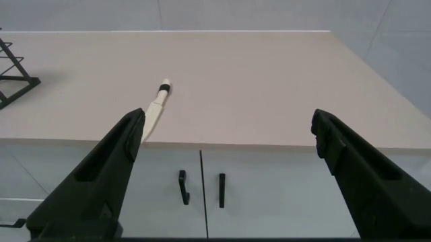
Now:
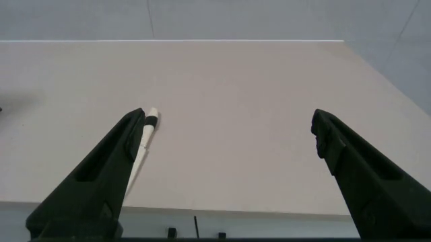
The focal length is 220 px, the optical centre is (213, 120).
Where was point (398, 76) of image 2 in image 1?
[380, 65]
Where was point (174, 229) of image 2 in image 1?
[183, 172]
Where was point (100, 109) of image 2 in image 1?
[121, 81]
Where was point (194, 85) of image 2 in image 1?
[199, 63]
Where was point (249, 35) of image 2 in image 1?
[246, 28]
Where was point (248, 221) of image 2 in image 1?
[244, 159]
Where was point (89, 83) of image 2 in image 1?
[109, 64]
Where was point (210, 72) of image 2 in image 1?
[212, 55]
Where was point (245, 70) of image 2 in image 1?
[242, 53]
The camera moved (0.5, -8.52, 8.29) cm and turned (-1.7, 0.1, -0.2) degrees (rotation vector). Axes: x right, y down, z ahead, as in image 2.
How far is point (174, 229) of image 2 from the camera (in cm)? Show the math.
Match in image 1: (183, 172)
Lens distortion: small
Without the rotation = (183, 172) rotated by (1.7, -0.1, 0.2) degrees = (183, 165)
Disparity in y = 165 - 229 = -64 px
Pixels from centre = 165 - 120 = 45 px
Depth = (focal length * move down - pixels from centre * move ahead) / disparity = (220 * (-8.52) - 45 * 8.29) / (-64) = (-1874.4 - 373.05) / (-64) = -2247.45 / (-64) = 35.1 cm
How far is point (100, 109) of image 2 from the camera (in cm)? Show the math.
Match in image 1: (121, 81)
Lens distortion: small
Without the rotation = (121, 81) rotated by (1.7, -0.1, 0.2) degrees = (120, 74)
Disparity in y = 74 - 109 = -35 px
Pixels from centre = 74 - 120 = -46 px
Depth = (focal length * move down - pixels from centre * move ahead) / disparity = (220 * (-8.52) - (-46) * 8.29) / (-35) = (-1874.4 - (-381.34)) / (-35) = -1493.06 / (-35) = 42.7 cm
